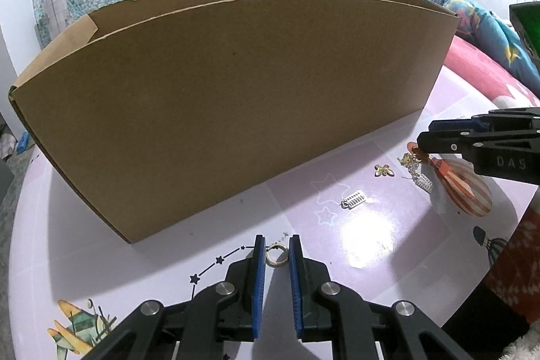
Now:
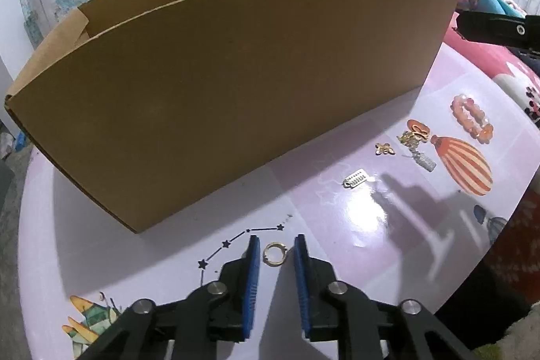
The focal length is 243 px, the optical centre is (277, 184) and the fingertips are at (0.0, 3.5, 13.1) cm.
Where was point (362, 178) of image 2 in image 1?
[360, 199]
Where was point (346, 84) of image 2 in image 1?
[347, 105]
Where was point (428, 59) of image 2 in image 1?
[429, 82]
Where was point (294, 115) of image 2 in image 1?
[294, 134]
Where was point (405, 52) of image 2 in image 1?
[406, 75]
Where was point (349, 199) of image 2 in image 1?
[347, 220]
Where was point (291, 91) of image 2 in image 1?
[291, 109]
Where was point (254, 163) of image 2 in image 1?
[253, 180]
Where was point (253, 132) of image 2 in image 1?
[253, 150]
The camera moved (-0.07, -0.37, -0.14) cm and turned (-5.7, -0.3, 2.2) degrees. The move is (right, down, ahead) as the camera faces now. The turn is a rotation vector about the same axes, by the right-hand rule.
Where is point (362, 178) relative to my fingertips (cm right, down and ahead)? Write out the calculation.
Same point in image 1: (360, 199)
Lens distortion: small
With the camera's turn undone = (360, 199) rotated by (5.7, 0.3, -2.2) degrees = (361, 172)
Shift in y = 172 − 178 = -6 px, too small to triangulate
Depth by eye ≈ 15.3 cm
Right of the camera ≈ 5.6 cm
Down from the camera ≈ -0.4 cm
Offset = (right, down, depth) − fingertips = (5.6, -0.4, 15.3) − (0.0, 3.5, 13.1) = (5.6, -3.9, 2.2) cm
Would closing now pinch that exact spot? no
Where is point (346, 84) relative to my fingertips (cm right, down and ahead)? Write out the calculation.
Same point in image 1: (347, 105)
Lens distortion: too large to triangulate
Depth by eye ≈ 13.7 cm
Right of the camera ≈ 4.3 cm
Down from the camera ≈ -6.2 cm
Offset = (right, down, depth) − fingertips = (4.3, -6.2, 13.7) − (0.0, 3.5, 13.1) = (4.3, -9.7, 0.6) cm
Would closing now pinch that exact spot? no
